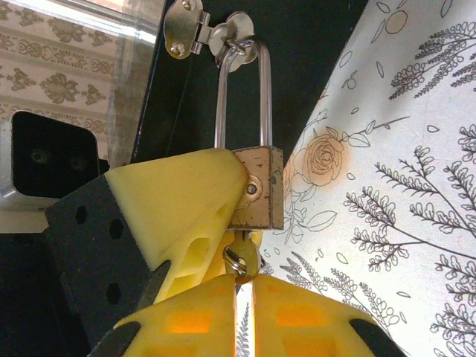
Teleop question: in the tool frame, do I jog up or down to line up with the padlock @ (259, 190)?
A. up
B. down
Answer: A.
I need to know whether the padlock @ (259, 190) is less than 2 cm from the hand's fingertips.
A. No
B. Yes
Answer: A.
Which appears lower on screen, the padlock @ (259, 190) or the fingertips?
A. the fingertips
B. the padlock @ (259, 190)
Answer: A.
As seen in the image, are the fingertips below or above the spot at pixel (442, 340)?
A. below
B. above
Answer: B.
